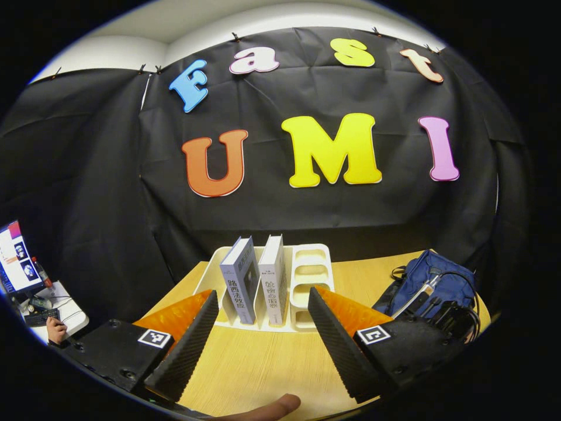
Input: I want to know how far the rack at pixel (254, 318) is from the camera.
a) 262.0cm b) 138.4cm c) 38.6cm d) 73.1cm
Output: c
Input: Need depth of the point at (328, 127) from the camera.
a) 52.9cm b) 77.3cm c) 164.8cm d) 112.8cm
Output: a
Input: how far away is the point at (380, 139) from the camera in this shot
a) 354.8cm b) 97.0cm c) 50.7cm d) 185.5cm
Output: c
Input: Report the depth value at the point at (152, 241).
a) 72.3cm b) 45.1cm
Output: a
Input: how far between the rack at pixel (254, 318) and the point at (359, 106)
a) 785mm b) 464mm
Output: a
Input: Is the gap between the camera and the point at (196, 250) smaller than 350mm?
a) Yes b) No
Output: b
